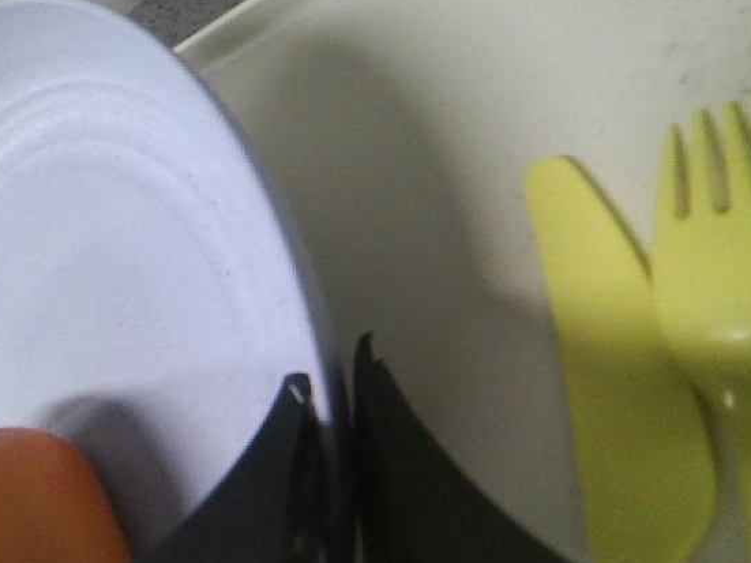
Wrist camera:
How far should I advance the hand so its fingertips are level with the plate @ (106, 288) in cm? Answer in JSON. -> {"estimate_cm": 5.6}
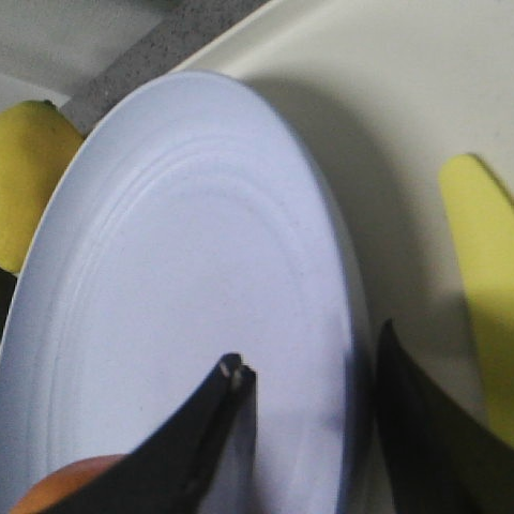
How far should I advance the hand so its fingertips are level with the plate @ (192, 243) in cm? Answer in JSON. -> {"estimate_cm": 10.0}
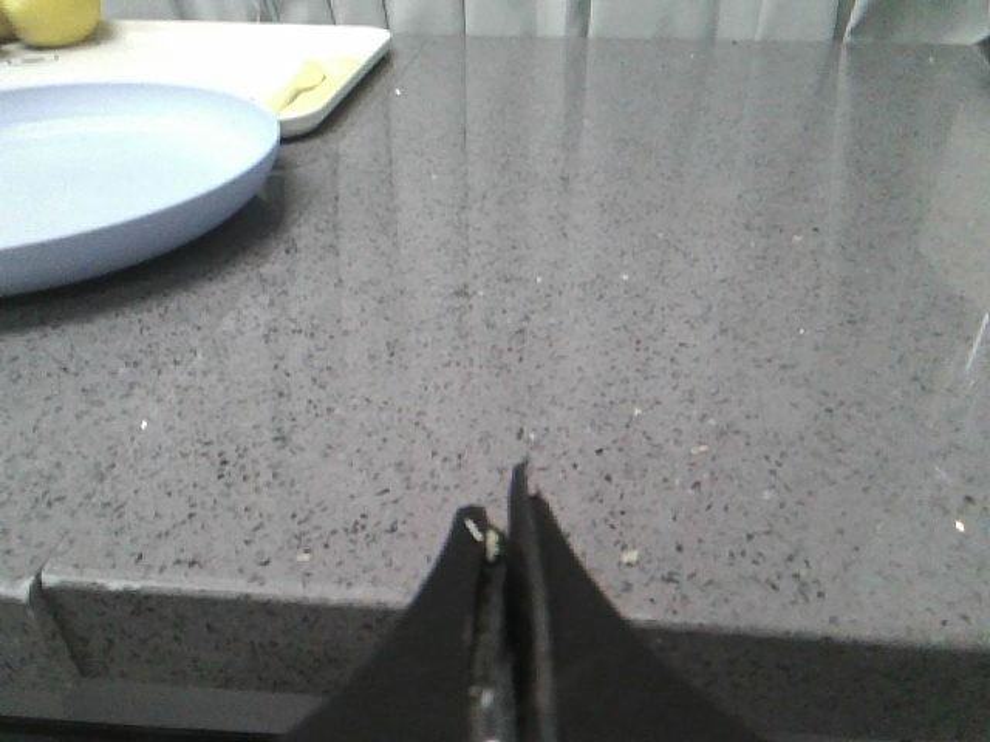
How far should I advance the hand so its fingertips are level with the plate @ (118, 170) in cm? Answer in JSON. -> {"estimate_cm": 30.3}
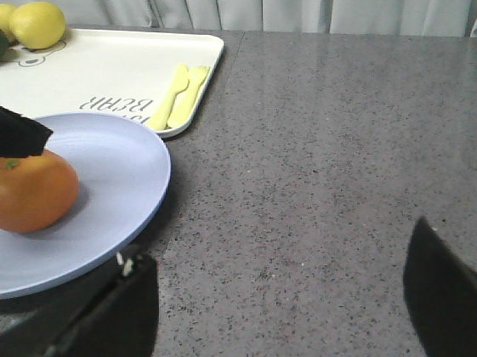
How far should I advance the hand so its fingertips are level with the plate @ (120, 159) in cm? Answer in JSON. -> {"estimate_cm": 30.5}
